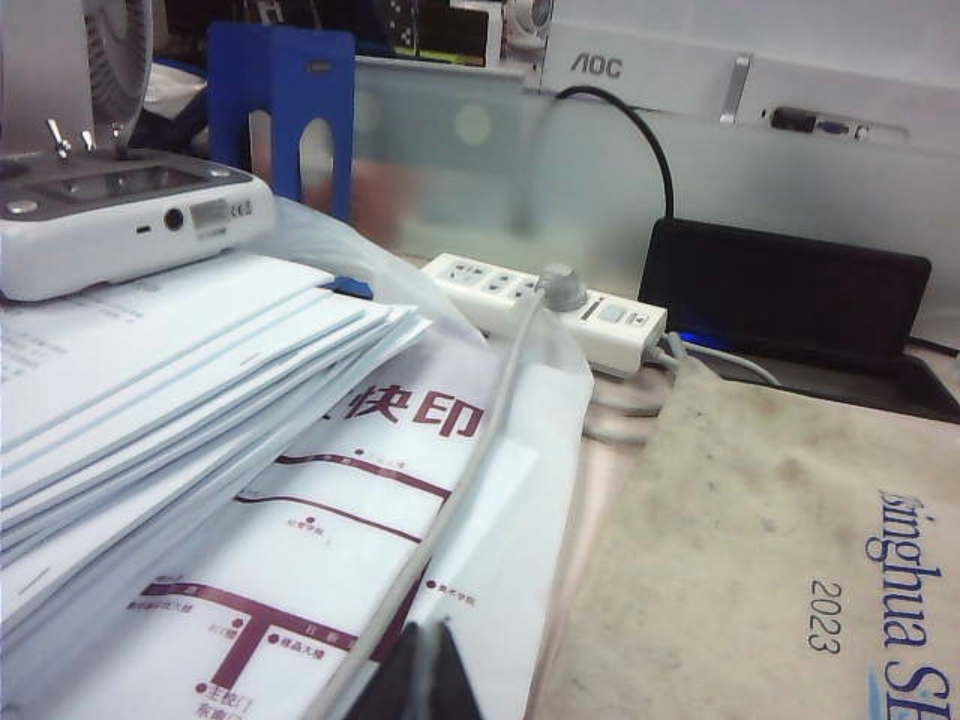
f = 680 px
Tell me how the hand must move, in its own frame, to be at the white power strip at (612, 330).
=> Move the gripper 9.0 centimetres to the right, 13.3 centimetres down and 36.4 centimetres forward.
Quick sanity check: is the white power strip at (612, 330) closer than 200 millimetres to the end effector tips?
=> no
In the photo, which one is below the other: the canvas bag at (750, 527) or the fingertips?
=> In the photo, the fingertips are below the canvas bag at (750, 527).
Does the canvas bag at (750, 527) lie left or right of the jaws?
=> Easy: right.
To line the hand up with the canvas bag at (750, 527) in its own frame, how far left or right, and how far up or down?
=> To line the gripper up with the canvas bag at (750, 527) in its own frame, it should move 13.6 centimetres to the right and 15.9 centimetres down.
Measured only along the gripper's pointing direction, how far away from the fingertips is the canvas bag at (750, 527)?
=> 19.6 centimetres more.
